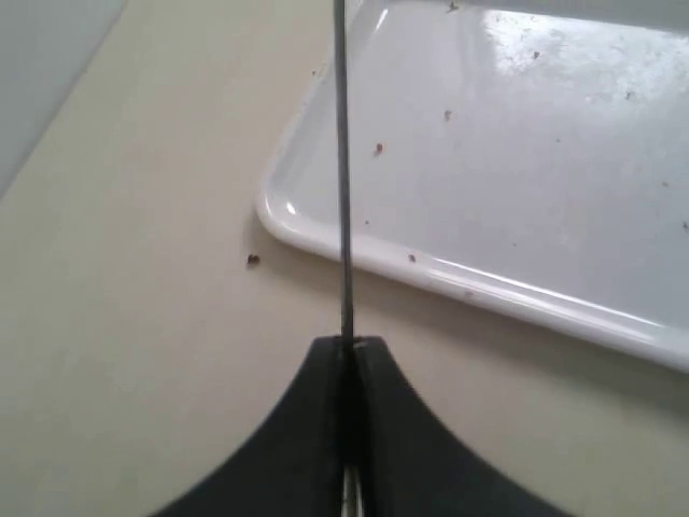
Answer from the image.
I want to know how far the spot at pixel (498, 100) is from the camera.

27.0 cm.

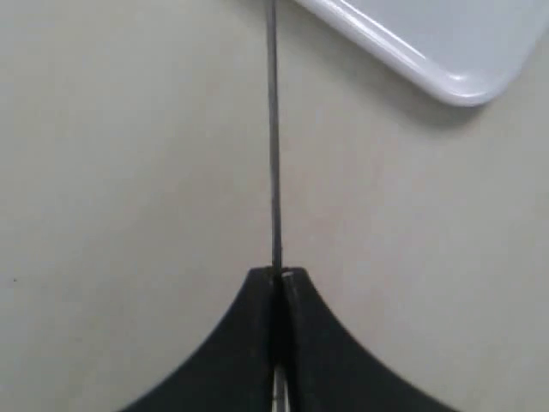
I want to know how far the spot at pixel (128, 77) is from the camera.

23.6 cm.

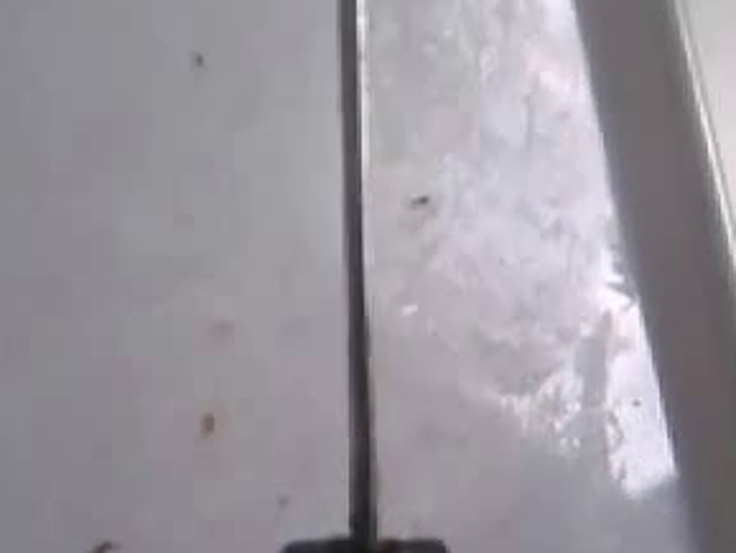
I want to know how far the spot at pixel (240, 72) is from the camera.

17.0 cm.

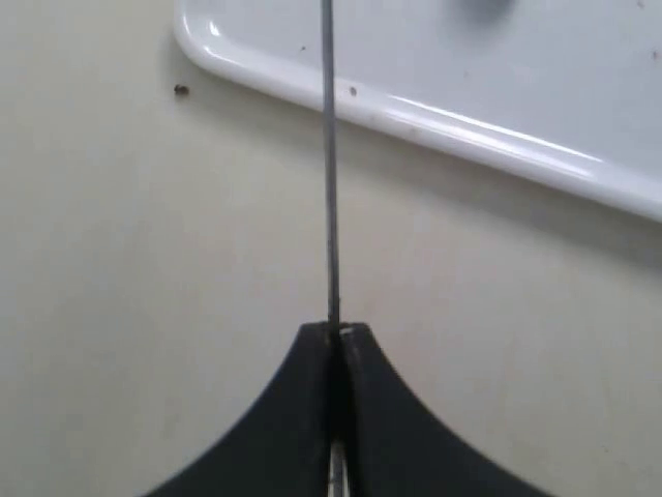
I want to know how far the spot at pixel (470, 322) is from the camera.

18.8 cm.

